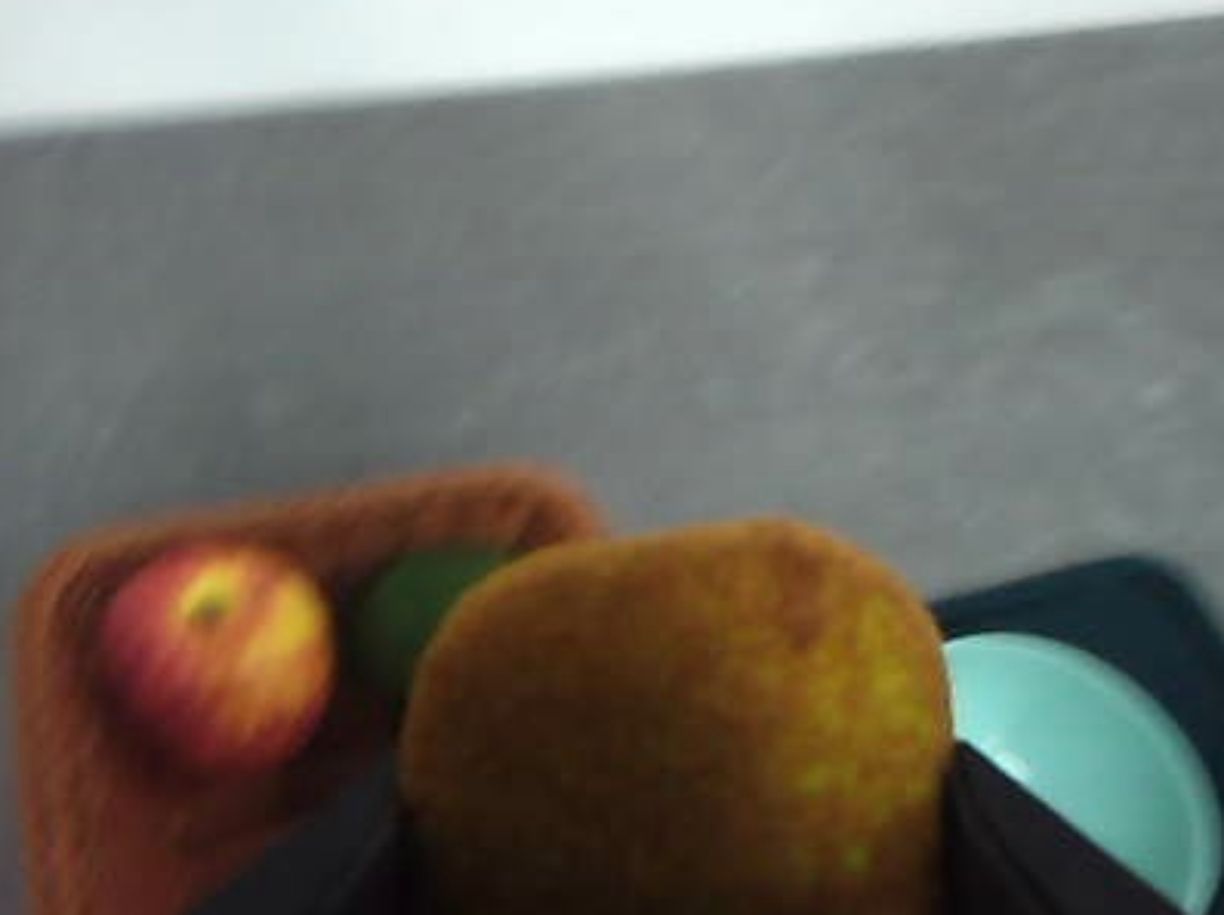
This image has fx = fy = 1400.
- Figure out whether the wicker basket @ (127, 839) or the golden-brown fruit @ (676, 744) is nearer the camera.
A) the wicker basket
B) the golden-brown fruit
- B) the golden-brown fruit
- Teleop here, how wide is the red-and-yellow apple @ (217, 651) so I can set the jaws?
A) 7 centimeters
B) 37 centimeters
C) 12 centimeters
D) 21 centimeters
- A) 7 centimeters
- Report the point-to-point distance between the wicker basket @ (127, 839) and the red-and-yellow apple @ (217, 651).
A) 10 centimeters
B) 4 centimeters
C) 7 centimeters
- C) 7 centimeters
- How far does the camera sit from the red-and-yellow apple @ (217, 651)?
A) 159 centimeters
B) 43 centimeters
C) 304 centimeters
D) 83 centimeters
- B) 43 centimeters
